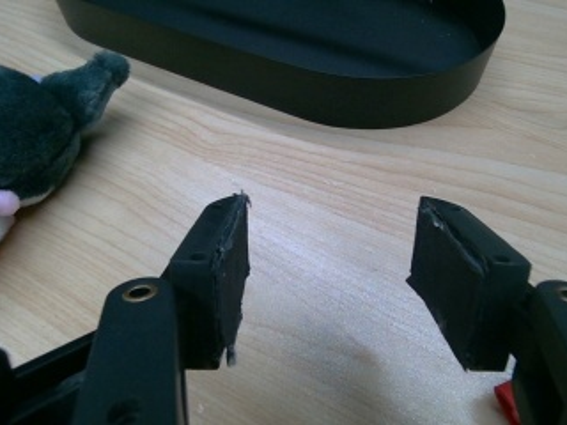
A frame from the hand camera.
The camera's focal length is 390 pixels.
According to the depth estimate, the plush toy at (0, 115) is 5.7 inches from the camera.
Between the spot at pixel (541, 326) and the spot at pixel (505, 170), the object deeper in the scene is the spot at pixel (505, 170).
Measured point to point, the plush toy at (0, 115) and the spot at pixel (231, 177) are 3.5 inches apart.
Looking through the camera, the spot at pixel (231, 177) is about 7.0 inches away.
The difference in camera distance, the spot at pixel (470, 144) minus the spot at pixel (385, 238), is 1.2 inches.
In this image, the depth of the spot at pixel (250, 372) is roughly 5.0 inches.
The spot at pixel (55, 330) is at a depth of 5.4 inches.
